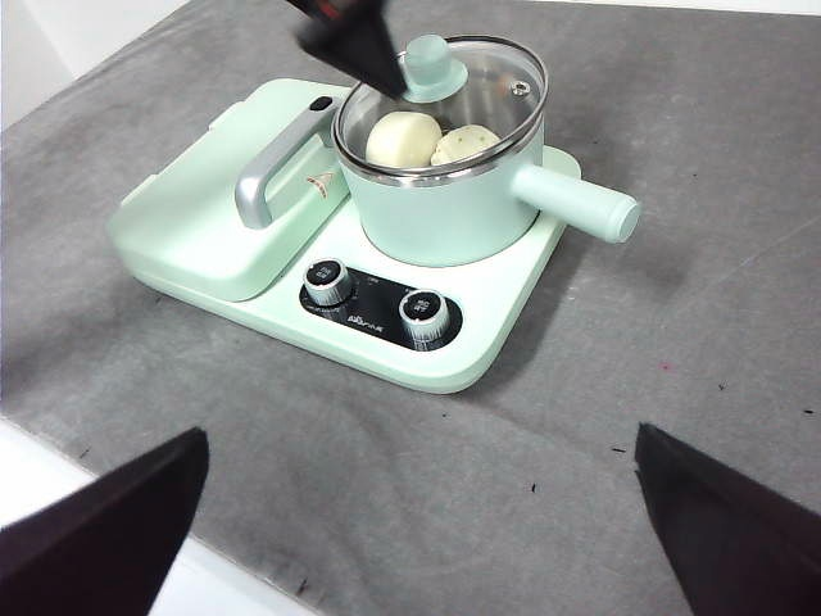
1. For the next grasp on the smooth roll @ 404,137, shift left or shift right? Reply in plain English.
Hmm, left.
2. How far forward along the gripper's pointing direction does the smooth roll @ 404,137 sit relative to the gripper's fingertips, in centimetres? Reply in plain English.
About 34.5 cm.
3. How far is the smooth roll @ 404,137 displaced vertically from the end effector's aim, in the end effector frame, in centimetres? Reply in plain English.
About 3.3 cm up.
